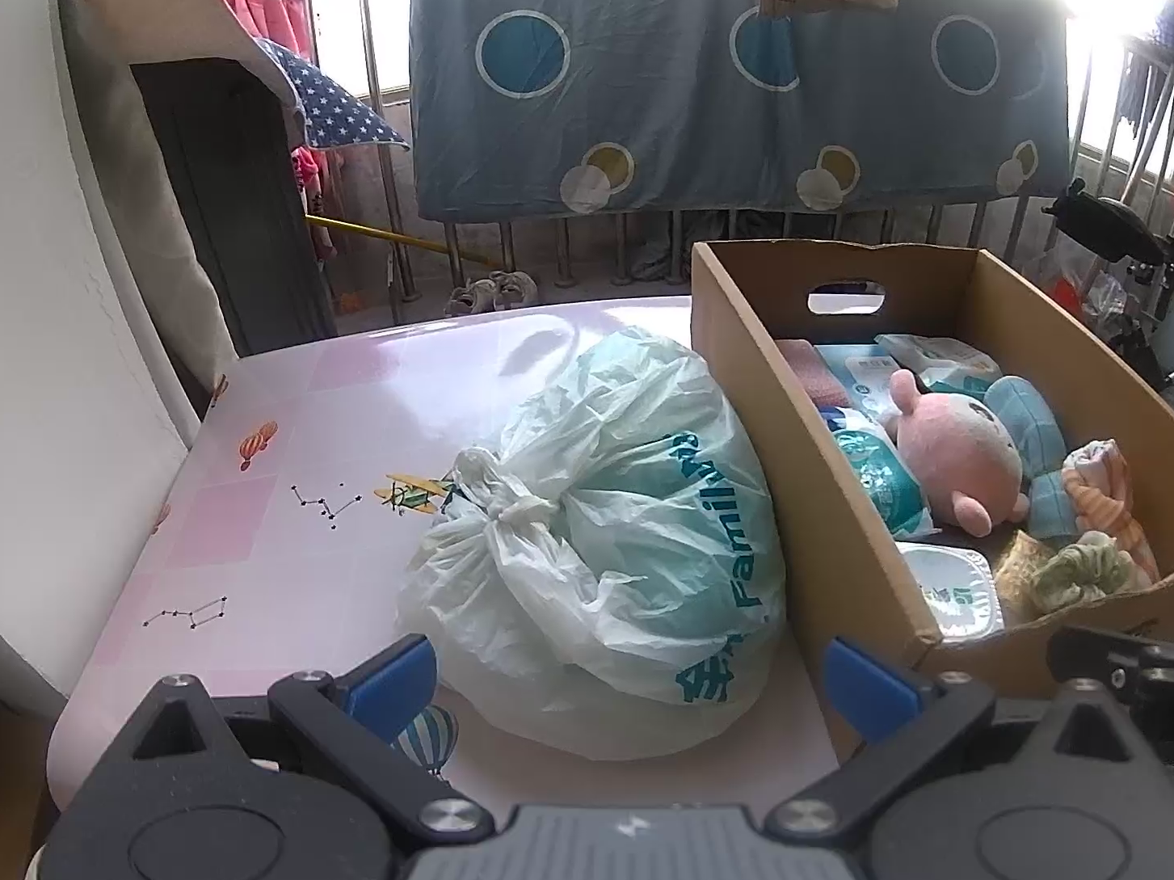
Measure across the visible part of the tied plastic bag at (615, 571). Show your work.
Actual size ≈ 18.6 cm
Edge pixels: (464, 697), (756, 456)
Size in the image = √((756 − 464)² + (697 − 456)²) = 379 px
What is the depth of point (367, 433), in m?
0.465
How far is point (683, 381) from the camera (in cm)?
32.2
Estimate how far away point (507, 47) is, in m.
1.015
